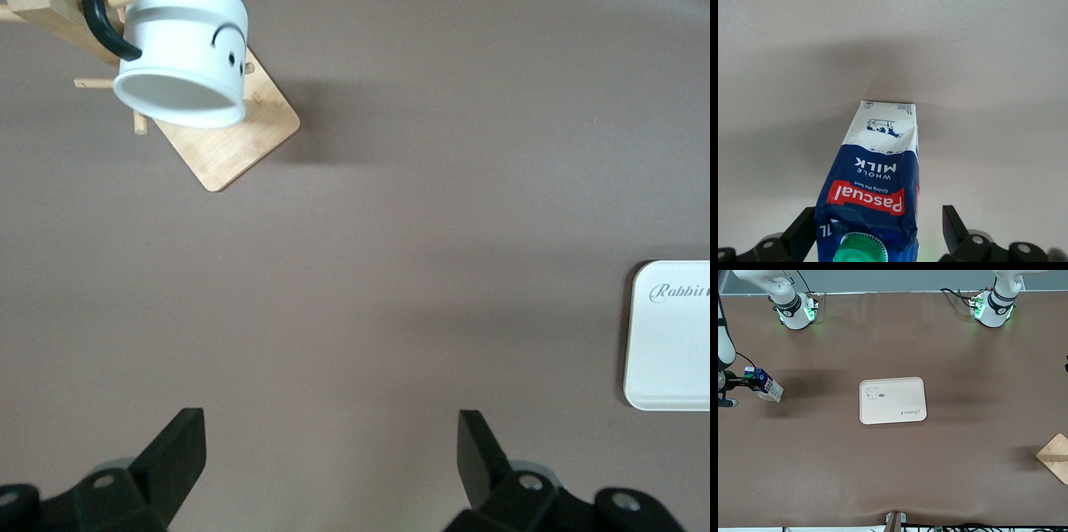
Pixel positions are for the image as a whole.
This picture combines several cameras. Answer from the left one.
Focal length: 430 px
By how much, and which way, is the cup at <183, 67> off to the side of the gripper?
0.109 metres left.
How far forward is the cup at <183, 67>, measured from the fingertips along where the gripper points?
0.143 metres.
